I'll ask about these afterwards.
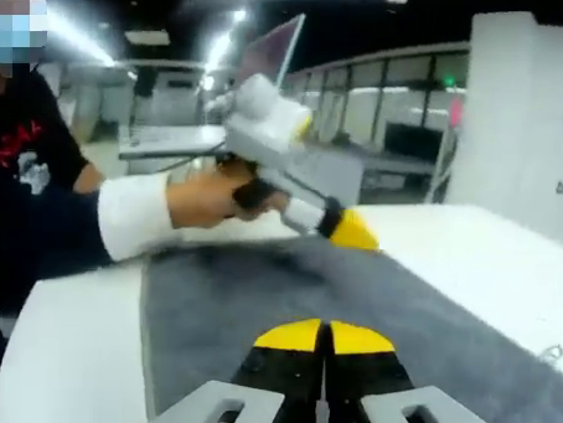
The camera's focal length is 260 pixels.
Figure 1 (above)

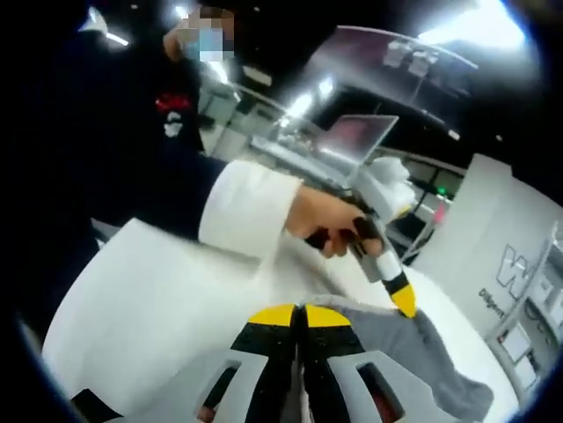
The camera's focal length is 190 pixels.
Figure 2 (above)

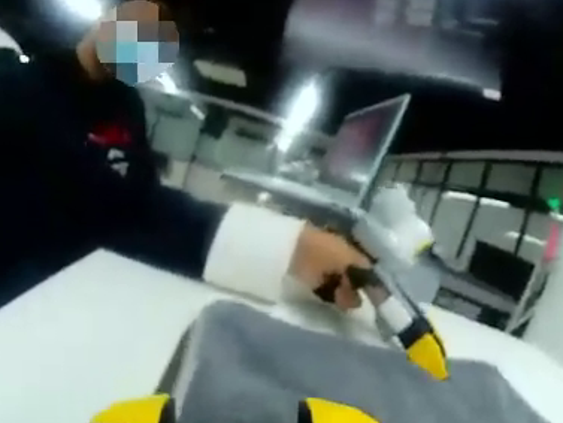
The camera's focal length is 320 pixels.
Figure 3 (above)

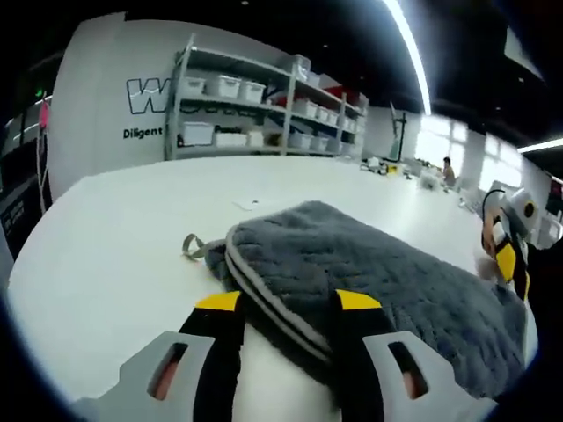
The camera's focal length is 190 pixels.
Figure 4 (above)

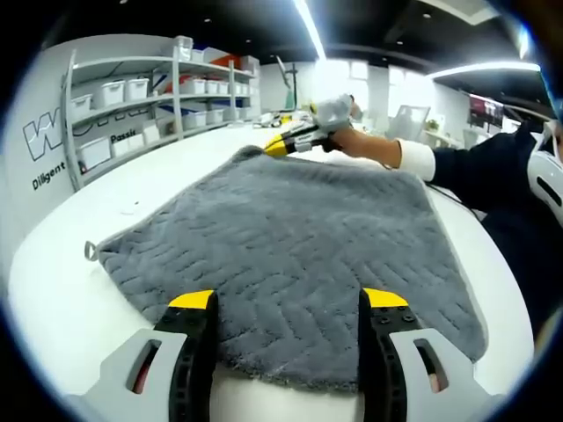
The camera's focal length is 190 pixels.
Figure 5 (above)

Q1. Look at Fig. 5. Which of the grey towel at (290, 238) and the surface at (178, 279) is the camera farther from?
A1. the grey towel at (290, 238)

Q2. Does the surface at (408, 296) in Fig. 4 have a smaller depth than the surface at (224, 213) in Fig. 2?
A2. yes

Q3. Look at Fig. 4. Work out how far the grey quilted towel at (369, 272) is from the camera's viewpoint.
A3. 0.136 metres

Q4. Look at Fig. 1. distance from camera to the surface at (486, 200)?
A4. 1.919 metres

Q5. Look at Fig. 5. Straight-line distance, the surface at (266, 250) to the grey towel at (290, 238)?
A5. 0.027 metres

